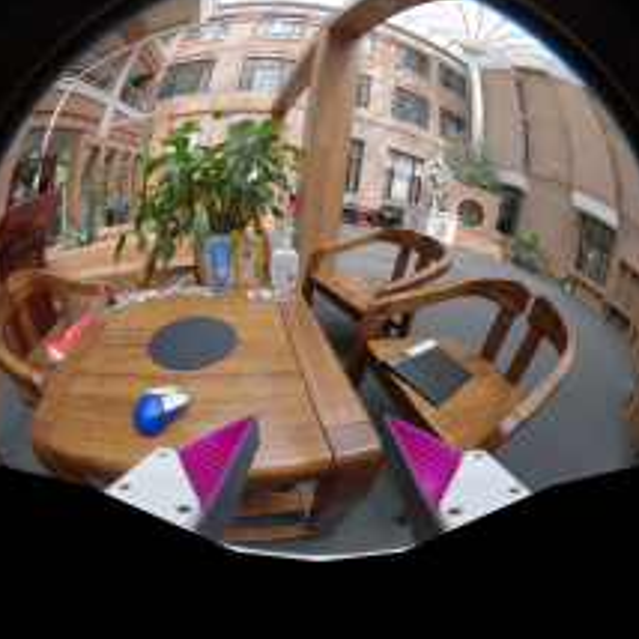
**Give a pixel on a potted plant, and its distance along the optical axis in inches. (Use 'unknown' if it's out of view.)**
(213,186), 40.3 inches

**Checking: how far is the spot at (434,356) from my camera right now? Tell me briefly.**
From the viewpoint of this photo, the spot at (434,356) is 34.1 inches away.

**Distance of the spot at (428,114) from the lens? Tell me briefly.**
In camera coordinates, the spot at (428,114) has a depth of 231.6 inches.

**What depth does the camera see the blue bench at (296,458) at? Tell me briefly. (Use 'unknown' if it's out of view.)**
unknown

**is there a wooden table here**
Yes

